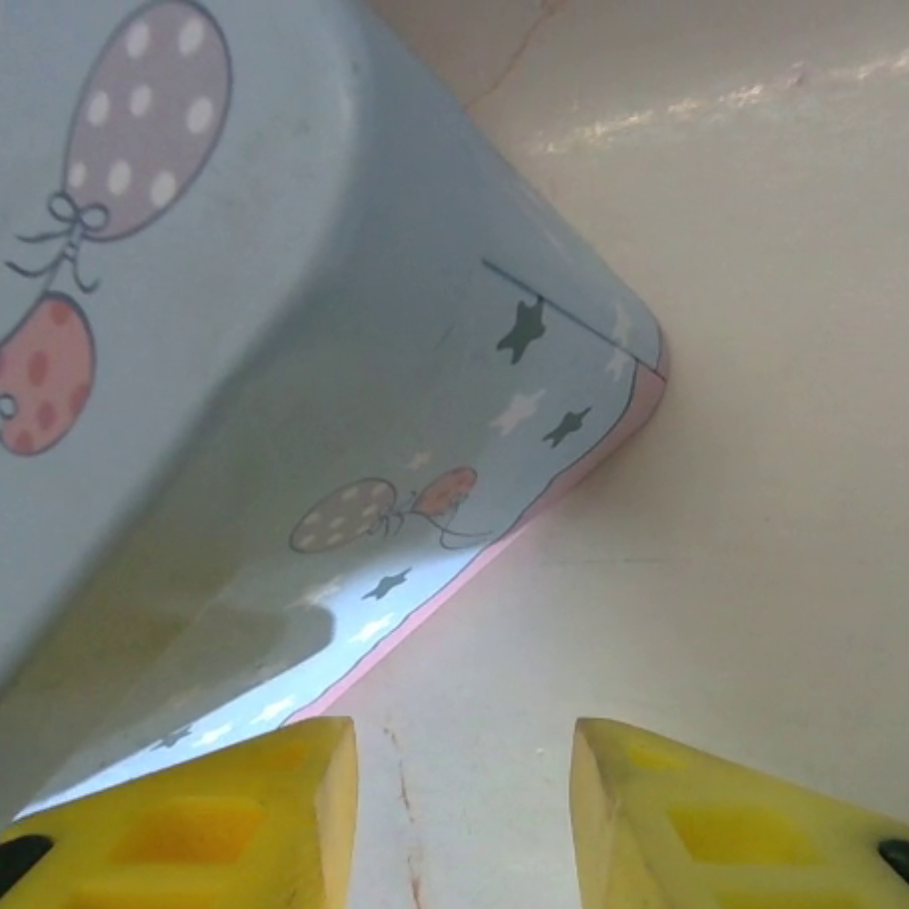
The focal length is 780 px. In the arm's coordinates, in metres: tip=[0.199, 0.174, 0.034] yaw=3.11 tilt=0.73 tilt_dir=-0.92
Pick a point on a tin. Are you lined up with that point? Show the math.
Tin: at (118, 398)
Going straight down, the gripper lands at: (547, 717)
Error right in the picture ~ 0.000 m
Error up in the picture ~ 0.036 m
Picture right, in the arm's axes = (cos(yaw), sin(yaw)) = (cos(3.11), sin(3.11)) = (-1.000, 0.032)
Picture up, in the arm's axes = (-sin(yaw), cos(yaw)) = (-0.032, -1.000)
Move = error right * picture right + error up * picture up = 0.000 * (-1.000, 0.032) + 0.036 * (-0.032, -1.000) = (-0.001, -0.036) m
Goal = tip + move = (0.199, 0.174) + (-0.001, -0.036) = (0.198, 0.138) m
Distance to move = sqrt((-0.001)**2 + (-0.036)**2) = 0.036 m
Lined up (within 0.02 m)? 0.036 >= 0.02, so no
